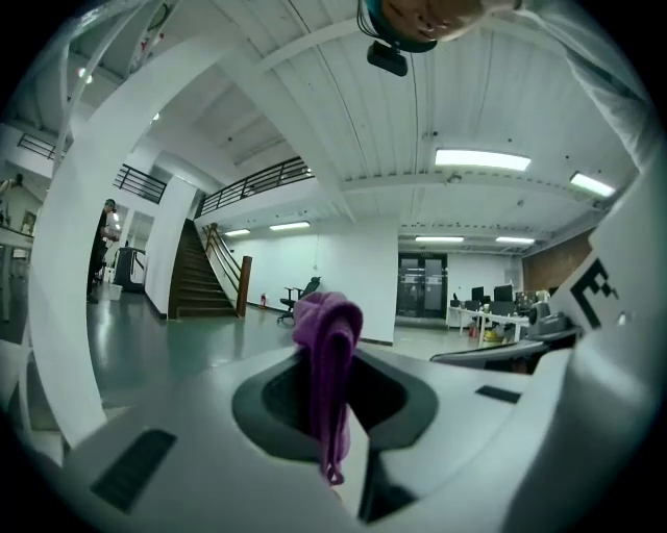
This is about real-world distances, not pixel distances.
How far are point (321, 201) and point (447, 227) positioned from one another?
10.648 feet

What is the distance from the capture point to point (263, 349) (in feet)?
5.043

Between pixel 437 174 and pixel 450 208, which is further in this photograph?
pixel 450 208

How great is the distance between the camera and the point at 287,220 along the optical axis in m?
4.081

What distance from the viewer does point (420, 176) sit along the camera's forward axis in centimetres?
195.3

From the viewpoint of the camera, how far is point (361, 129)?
1.446m

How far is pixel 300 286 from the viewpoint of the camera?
12.492ft

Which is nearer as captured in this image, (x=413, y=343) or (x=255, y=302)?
(x=413, y=343)

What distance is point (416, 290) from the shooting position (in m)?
4.872

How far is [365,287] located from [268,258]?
2.866 m

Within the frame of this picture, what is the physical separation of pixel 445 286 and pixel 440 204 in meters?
3.146

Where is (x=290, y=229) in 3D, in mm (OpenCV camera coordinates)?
(-1166, -1019, 4275)

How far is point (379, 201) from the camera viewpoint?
112.80 inches

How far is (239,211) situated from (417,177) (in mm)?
3772

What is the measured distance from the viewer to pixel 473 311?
276.2 cm

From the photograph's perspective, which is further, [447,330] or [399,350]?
[447,330]

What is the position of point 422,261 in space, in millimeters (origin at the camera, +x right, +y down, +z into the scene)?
(3100, -132, 4929)
